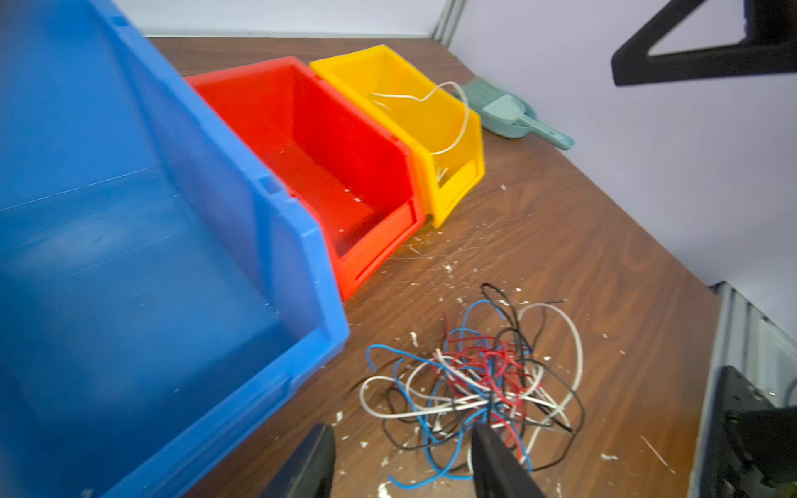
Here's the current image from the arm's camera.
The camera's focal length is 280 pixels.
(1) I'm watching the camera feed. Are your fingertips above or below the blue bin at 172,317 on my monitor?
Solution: below
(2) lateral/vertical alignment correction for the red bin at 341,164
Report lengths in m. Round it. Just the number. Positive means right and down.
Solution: [-0.06, -0.05]
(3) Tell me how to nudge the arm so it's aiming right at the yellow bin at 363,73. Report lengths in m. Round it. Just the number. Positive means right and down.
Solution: [-0.04, -0.13]
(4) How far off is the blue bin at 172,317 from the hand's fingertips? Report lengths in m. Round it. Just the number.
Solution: 0.19
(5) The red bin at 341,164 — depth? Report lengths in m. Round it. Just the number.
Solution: 0.29
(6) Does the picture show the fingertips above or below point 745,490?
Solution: above
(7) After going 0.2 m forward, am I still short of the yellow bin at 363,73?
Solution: yes
